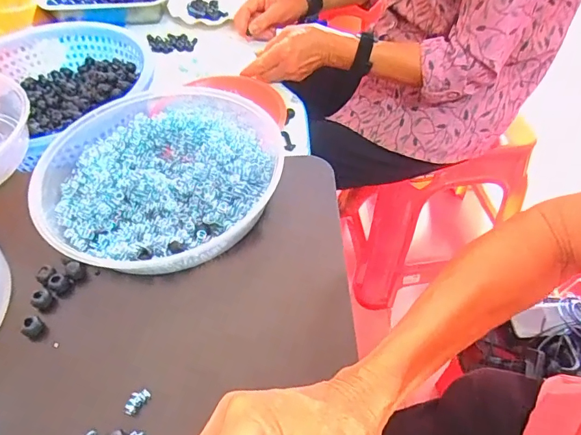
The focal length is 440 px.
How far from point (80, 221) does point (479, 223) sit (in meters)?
1.345

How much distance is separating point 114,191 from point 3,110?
0.676 ft

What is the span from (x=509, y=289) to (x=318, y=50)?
47.1 cm

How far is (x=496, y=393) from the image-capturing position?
0.450 meters

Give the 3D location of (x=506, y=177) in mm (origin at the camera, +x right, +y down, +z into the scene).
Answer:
(448, -83, 909)

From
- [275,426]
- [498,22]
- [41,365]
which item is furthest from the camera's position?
[498,22]

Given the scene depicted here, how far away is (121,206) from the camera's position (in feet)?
1.344

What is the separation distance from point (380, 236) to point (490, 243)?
0.666 m

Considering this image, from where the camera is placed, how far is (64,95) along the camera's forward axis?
0.653m

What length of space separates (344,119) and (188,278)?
1.620 ft

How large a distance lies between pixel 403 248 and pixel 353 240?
0.715 feet

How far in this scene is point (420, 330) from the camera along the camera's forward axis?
291 millimetres

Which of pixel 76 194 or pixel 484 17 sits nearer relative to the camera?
pixel 76 194

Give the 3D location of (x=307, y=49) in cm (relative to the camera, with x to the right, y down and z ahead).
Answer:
(2.6, -25.3, 65.8)

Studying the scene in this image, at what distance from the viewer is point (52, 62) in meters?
0.678

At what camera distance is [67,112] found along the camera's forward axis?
60.6 cm

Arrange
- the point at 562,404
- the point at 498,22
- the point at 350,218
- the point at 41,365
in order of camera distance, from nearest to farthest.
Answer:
the point at 41,365, the point at 562,404, the point at 498,22, the point at 350,218

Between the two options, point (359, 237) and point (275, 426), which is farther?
point (359, 237)

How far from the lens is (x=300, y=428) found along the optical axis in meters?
0.226

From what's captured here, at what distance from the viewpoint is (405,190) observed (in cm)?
89.7

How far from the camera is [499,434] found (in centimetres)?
44.7

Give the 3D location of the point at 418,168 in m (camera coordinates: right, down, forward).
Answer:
(0.235, -0.090, 0.804)

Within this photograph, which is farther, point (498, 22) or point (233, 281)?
point (498, 22)
